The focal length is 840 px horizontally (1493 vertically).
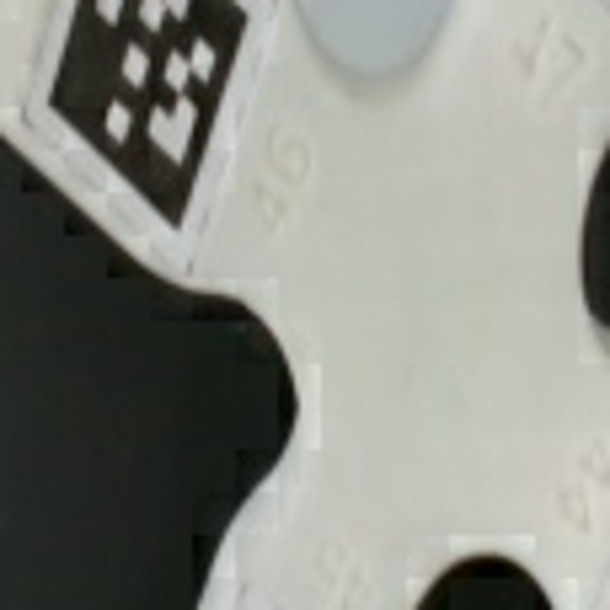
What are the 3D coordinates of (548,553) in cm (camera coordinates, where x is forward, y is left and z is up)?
(12.5, -3.6, -2.0)

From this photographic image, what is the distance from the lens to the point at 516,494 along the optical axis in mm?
123

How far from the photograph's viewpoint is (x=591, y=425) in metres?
0.121

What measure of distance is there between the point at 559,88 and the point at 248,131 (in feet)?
0.134

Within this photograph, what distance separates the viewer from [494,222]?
11.5 centimetres

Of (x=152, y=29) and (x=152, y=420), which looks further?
(x=152, y=420)

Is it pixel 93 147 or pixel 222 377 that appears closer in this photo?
pixel 93 147

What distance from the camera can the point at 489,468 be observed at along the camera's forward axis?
122 millimetres

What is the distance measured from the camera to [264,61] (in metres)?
0.111

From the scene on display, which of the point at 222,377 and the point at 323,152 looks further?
the point at 222,377

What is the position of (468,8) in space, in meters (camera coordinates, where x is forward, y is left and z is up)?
(0.110, -0.021, 0.022)

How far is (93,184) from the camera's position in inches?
4.49

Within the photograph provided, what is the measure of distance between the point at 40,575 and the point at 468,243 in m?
0.093

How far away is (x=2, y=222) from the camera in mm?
171

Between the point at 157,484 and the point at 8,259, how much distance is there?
41mm

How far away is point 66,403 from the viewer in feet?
0.543

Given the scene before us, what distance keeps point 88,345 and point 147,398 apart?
1.4cm

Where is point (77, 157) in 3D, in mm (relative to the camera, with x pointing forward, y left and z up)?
(113, 31, 11)

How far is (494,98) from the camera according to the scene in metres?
0.112

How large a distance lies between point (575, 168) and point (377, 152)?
0.086 feet
